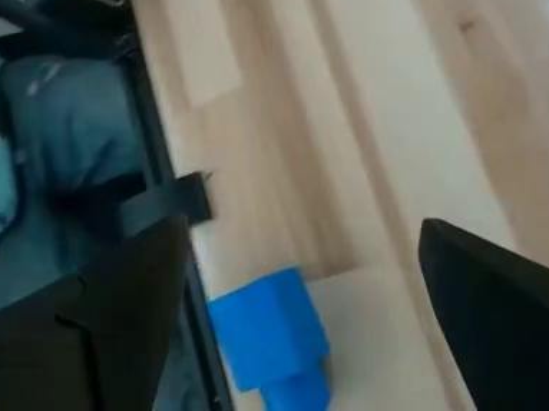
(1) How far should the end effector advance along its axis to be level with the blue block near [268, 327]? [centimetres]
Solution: Around 5.0 centimeters.
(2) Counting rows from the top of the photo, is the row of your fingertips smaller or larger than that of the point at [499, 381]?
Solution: Smaller.
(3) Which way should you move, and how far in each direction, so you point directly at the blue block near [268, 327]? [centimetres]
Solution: Left: 0.8 centimeters, then down: 7.1 centimeters.
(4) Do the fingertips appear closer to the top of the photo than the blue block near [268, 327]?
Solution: Yes.
